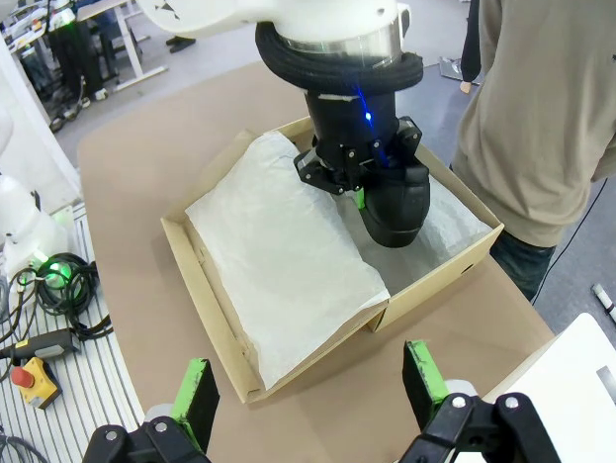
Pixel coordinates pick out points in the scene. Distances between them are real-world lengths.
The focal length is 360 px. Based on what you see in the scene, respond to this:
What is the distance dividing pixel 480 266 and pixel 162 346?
497mm

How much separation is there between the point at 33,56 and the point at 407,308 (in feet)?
10.069

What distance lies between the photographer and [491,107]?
0.470 metres

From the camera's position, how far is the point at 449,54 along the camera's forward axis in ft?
7.194

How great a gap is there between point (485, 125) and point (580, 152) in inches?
6.35

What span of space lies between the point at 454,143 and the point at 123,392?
5.822 ft

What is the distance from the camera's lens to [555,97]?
362 mm

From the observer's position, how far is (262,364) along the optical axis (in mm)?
459

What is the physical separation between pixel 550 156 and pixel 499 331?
253mm

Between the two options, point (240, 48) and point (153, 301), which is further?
point (240, 48)

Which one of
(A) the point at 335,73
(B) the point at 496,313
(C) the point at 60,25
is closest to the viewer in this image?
(A) the point at 335,73

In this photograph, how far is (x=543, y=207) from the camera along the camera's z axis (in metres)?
0.474

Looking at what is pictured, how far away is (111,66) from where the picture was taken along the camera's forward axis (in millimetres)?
2216

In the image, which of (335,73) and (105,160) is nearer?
(335,73)

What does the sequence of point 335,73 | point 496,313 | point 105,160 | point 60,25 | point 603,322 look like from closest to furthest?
point 335,73, point 496,313, point 105,160, point 603,322, point 60,25

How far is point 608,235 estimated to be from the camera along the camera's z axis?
129.9cm

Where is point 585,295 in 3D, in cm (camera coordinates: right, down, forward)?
(117.6, 26.0, 118.8)

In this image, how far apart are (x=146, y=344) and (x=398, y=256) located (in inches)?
16.25

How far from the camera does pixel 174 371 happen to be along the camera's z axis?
0.483 metres

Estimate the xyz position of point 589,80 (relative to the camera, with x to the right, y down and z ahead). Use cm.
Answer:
(33.5, -18.2, 30.6)

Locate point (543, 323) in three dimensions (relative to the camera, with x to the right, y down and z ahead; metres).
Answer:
(0.339, 0.129, 0.431)

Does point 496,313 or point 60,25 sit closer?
point 496,313

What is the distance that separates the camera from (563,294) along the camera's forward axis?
1217 mm
